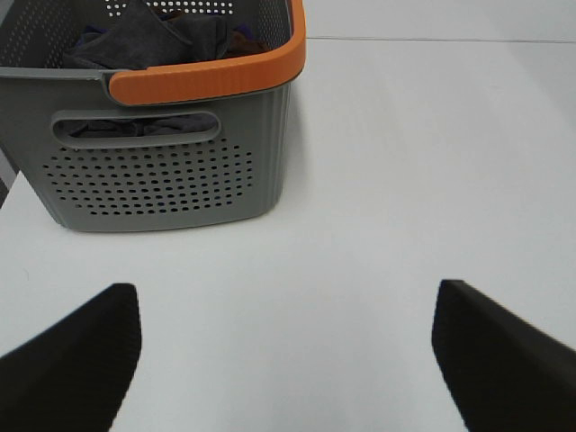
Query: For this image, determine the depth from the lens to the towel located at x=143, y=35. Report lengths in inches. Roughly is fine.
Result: I'd estimate 19 in.
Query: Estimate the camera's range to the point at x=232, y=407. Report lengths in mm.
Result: About 338 mm from the camera.
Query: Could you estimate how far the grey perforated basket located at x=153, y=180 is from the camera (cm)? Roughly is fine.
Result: That's 38 cm.
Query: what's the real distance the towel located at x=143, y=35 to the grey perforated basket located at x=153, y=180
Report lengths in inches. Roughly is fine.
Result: They're about 7 in apart.
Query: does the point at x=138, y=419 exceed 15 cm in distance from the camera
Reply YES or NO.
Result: YES
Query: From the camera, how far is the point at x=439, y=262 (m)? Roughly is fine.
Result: Looks like 0.43 m.
